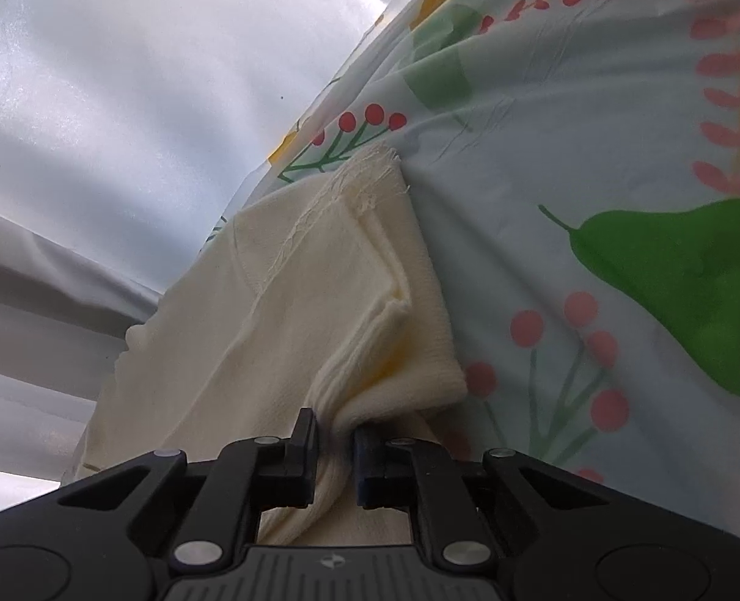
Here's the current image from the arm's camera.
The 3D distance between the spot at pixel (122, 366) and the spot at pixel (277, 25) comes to 30.0 cm.
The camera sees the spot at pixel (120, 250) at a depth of 34.7 cm.
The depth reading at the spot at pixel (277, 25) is 29.4 cm.
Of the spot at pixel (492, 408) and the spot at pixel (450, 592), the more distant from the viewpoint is the spot at pixel (492, 408).
